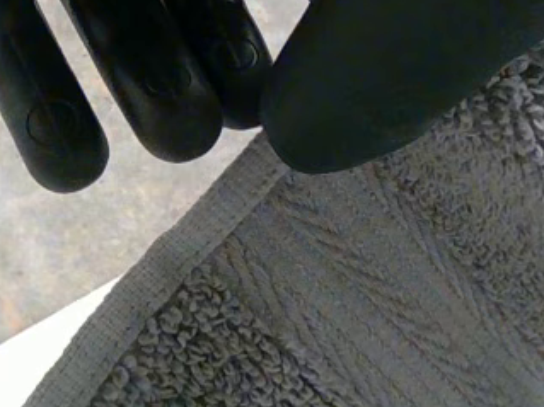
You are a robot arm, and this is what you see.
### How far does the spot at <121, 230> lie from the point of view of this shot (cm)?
71.9cm.

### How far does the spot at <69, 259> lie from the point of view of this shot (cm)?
71.3cm.

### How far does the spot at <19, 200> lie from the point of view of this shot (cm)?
69.2cm.

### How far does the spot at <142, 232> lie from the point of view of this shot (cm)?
72.4cm.

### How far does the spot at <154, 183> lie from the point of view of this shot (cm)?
71.8cm.

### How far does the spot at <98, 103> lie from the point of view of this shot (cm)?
69.2cm.

